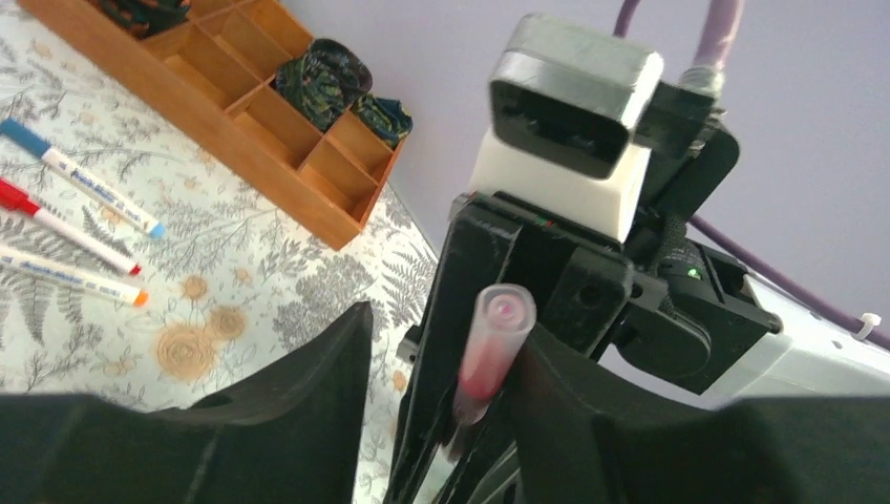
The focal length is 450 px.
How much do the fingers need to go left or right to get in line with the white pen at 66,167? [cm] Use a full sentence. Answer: The left-right offset of the white pen at 66,167 with respect to the end effector is 28 cm to the left.
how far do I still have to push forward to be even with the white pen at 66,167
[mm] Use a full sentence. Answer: The fingertips would draw level with the white pen at 66,167 after a forward move of 184 mm.
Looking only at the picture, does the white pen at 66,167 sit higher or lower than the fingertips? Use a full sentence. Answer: The white pen at 66,167 is higher in the picture.
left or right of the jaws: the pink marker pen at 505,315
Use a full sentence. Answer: From the hand's current position, the pink marker pen at 505,315 is to the right.
